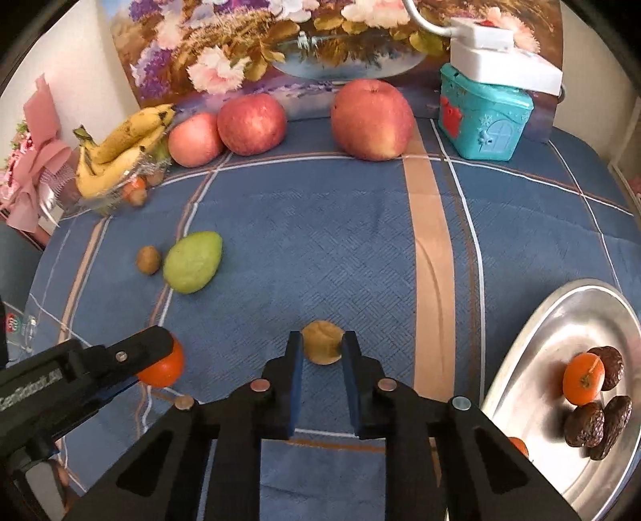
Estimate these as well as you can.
sensor-to-teal toy house seen at x=483, y=114 distance:
140 millimetres
depth order the spot at x=367, y=221 vs the small brown fruit seen at x=321, y=341 - farther:
The spot at x=367, y=221
depth reading for the spot at x=346, y=408:
126 millimetres
deeper object, the spot at x=317, y=369 vs the spot at x=216, y=311:
The spot at x=216, y=311
measured depth of the spot at x=434, y=269:
145 millimetres
the teal toy house seen at x=483, y=114–the small brown fruit seen at x=321, y=341 distance:
220 millimetres
